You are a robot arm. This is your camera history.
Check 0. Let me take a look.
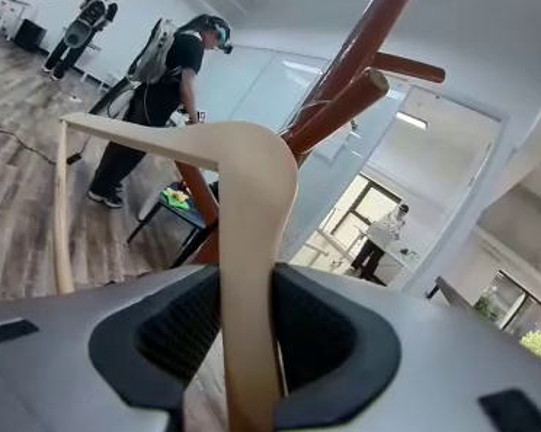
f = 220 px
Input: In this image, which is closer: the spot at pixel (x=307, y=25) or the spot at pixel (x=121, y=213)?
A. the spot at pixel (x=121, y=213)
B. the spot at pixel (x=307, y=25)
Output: A.
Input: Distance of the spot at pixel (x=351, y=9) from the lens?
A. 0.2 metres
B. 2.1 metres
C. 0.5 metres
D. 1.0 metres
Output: B.
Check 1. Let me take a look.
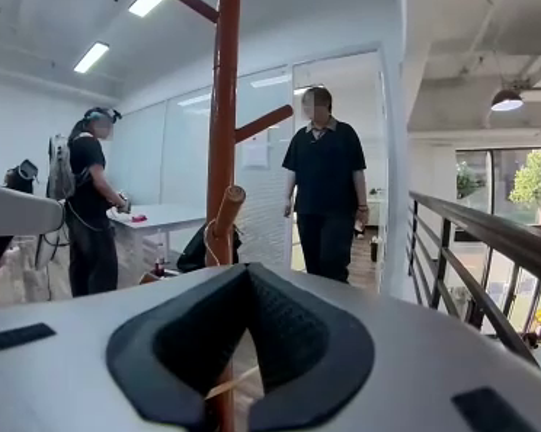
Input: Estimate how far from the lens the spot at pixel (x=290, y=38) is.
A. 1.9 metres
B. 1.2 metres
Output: A.
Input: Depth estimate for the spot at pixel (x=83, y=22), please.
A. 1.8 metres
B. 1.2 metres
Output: A.
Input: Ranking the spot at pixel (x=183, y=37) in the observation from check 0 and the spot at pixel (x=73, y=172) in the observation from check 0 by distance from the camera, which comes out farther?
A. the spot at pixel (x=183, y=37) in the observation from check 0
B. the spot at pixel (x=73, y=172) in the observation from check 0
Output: B.
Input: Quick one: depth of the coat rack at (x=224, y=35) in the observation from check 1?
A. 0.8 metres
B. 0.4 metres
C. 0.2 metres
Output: C.
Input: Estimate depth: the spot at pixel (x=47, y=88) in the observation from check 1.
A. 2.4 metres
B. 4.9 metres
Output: A.
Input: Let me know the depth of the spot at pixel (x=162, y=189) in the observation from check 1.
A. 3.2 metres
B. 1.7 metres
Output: A.
